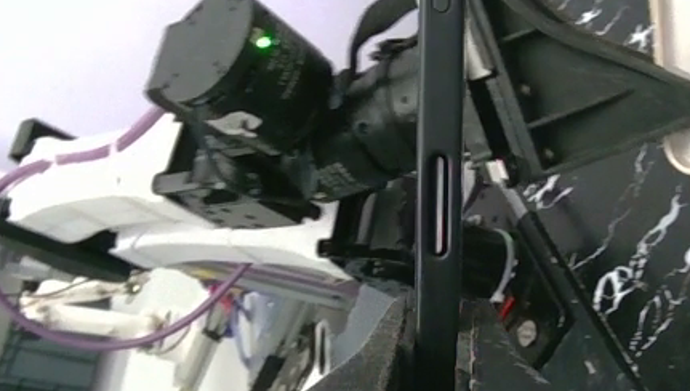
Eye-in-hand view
Looking at the point at 481,103 and the point at 377,359, the one further back is the point at 481,103.
Checking the point at 324,175 against the point at 224,319, the one with less depth is the point at 324,175.
The point at 194,21 appears at a camera distance of 320 mm.
The point at 260,15 is at a depth of 301 mm.
The actual distance between the point at 377,359 and the point at 224,319 is close to 1320 mm.
The camera sees the point at 597,42 at a depth of 282 mm.
